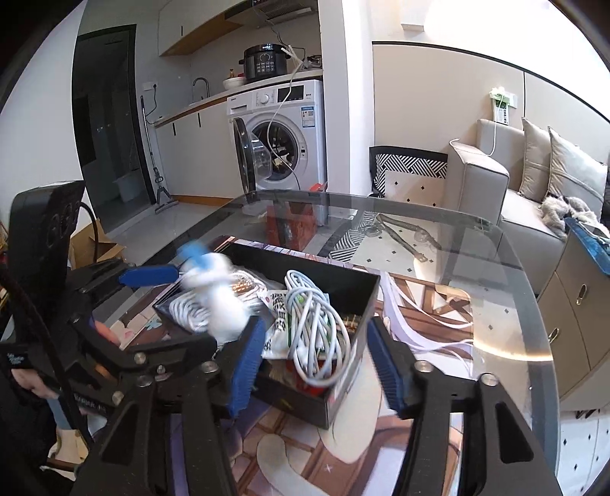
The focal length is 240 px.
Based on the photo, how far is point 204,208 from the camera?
1.819 m

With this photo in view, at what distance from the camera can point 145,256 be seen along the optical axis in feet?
4.115

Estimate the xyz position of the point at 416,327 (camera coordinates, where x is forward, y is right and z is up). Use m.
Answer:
(0.232, 0.109, -0.069)

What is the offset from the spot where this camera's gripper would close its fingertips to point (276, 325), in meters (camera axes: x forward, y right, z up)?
(0.042, -0.031, -0.010)

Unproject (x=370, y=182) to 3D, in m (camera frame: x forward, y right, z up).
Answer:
(1.528, 0.373, 0.569)

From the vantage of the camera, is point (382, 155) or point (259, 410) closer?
point (259, 410)

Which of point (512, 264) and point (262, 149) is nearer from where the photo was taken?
point (512, 264)

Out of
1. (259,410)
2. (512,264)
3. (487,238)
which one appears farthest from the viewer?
(487,238)

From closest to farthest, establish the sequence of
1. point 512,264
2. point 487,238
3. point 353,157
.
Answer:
1. point 512,264
2. point 487,238
3. point 353,157

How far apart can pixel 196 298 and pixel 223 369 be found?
123 millimetres

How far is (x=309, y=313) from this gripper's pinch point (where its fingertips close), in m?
0.019

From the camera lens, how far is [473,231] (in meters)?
0.440

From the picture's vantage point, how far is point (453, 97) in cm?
98.6

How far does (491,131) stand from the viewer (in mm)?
906

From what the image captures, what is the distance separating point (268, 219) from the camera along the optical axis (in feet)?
1.716

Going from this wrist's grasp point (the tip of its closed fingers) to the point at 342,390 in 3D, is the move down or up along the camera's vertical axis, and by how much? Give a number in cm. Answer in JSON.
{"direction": "down", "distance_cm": 5.7}

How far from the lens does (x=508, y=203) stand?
30.20 inches

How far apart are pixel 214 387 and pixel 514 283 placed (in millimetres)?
409

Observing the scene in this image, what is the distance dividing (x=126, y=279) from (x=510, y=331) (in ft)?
1.360

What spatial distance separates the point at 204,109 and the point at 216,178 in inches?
22.58

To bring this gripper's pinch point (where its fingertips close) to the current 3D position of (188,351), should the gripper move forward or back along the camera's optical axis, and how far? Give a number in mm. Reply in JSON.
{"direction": "back", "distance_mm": 18}

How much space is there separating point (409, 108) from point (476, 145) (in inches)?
19.46

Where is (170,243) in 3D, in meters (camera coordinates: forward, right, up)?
(0.439, -0.317, 0.046)

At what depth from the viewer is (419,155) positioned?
1.326 meters

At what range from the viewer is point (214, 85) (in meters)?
1.582

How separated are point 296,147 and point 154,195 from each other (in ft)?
5.611
